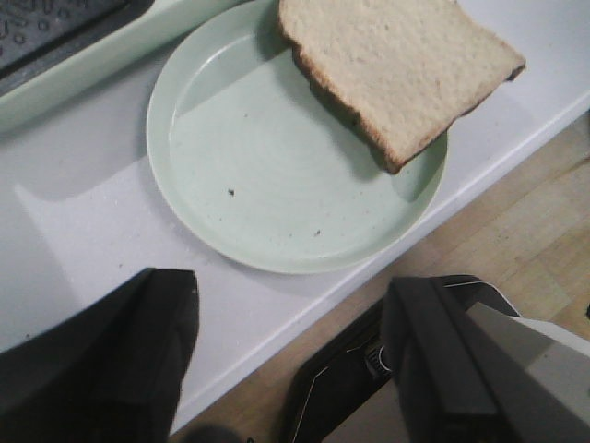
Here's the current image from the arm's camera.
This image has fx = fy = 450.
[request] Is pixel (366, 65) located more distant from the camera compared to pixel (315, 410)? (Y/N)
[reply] N.
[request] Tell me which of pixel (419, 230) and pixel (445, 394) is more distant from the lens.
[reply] pixel (419, 230)
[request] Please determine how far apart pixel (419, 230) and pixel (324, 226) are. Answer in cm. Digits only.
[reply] 6.2
